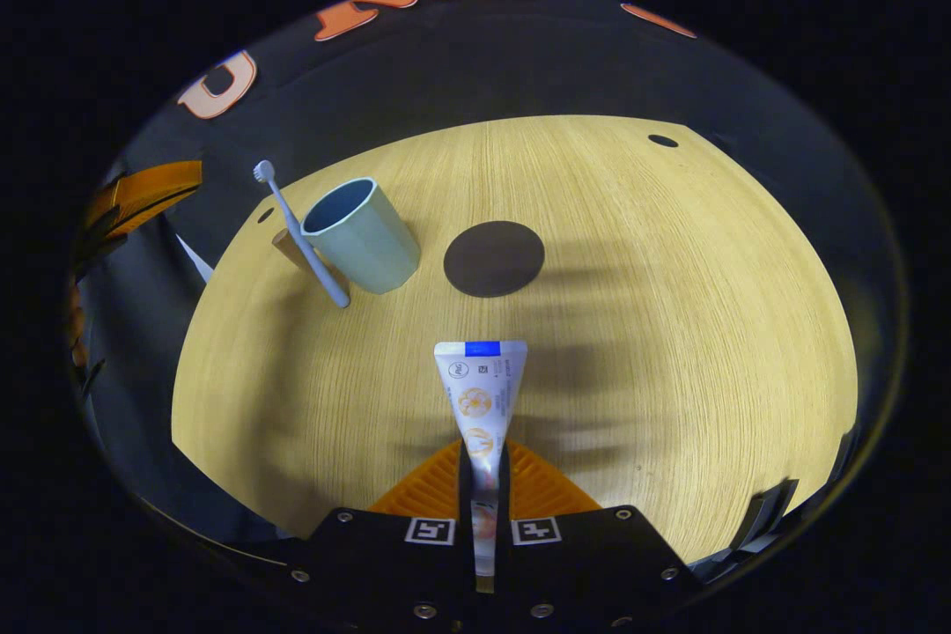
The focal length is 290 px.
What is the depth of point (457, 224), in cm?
27.2
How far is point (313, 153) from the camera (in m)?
0.49
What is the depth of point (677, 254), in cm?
19.7
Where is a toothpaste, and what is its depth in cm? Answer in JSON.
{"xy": [479, 397], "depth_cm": 11.6}
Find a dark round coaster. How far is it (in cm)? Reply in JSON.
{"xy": [494, 258], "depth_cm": 24.1}
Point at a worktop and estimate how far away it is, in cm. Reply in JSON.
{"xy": [661, 351], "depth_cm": 17.4}
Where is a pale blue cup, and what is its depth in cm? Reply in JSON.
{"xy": [362, 234], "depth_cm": 19.0}
